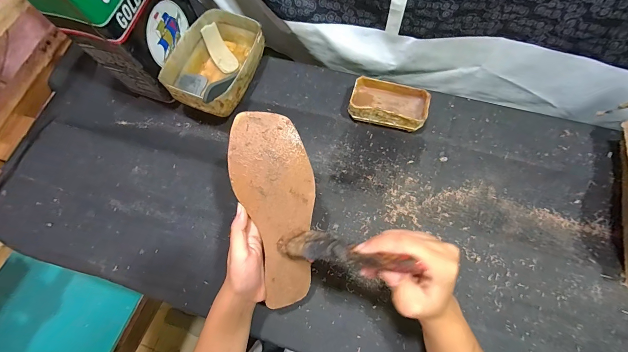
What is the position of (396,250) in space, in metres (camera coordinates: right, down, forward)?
(0.065, 0.058, 0.227)

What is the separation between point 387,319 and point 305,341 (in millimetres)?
118

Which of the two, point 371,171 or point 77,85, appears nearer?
point 371,171

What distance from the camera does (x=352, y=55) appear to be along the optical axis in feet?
2.299

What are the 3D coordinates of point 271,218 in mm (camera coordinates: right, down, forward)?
(-48, 49, 328)

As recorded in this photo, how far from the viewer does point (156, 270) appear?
442 mm

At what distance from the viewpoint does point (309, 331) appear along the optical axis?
15.80 inches

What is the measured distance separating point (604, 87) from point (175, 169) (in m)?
0.883

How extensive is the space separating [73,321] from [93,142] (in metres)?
0.441

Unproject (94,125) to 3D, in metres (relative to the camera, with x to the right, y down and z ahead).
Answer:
(-0.416, -0.095, 0.548)

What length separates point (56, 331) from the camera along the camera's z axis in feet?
2.145

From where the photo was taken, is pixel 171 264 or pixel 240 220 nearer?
pixel 240 220

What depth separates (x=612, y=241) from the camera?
17.90 inches

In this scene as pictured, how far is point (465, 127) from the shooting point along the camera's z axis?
49.4 cm

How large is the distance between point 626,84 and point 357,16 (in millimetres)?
566

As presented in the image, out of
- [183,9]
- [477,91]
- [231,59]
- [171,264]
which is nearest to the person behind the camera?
[171,264]

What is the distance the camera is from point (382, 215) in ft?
1.483

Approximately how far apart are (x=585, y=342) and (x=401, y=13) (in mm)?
606

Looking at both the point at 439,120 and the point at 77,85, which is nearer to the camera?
the point at 439,120

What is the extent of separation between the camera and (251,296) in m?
0.330

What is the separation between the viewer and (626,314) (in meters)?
0.389

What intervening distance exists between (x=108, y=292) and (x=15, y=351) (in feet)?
0.745

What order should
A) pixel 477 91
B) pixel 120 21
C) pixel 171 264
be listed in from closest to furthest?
pixel 120 21
pixel 171 264
pixel 477 91
